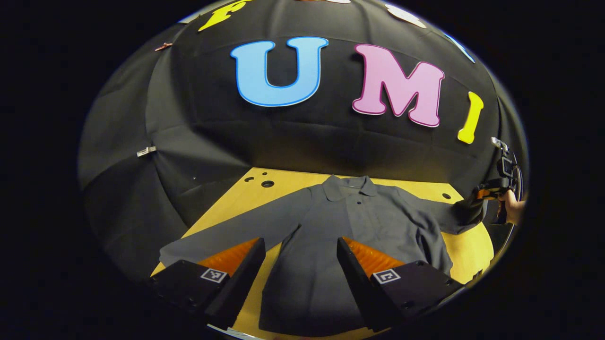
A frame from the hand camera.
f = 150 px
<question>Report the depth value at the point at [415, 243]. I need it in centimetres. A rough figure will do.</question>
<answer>27</answer>
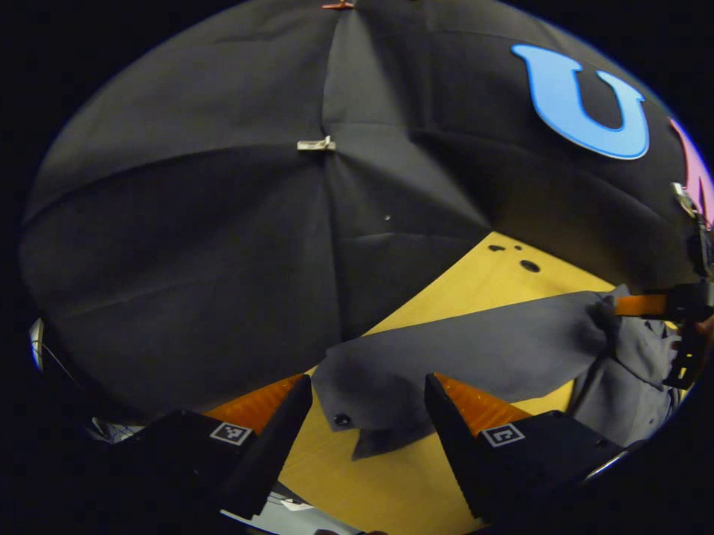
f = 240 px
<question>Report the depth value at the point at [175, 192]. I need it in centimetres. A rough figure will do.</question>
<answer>36</answer>
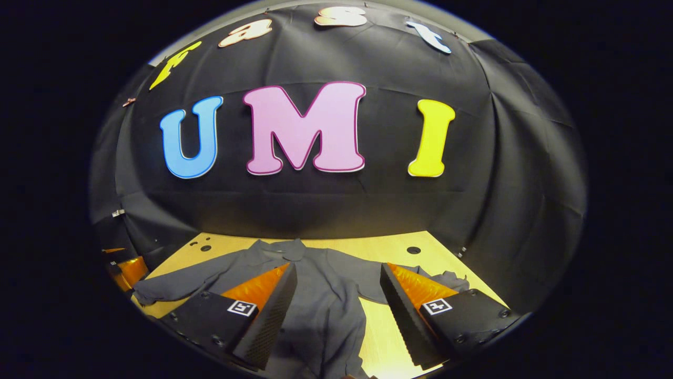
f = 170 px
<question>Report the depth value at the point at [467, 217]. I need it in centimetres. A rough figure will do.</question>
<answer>64</answer>
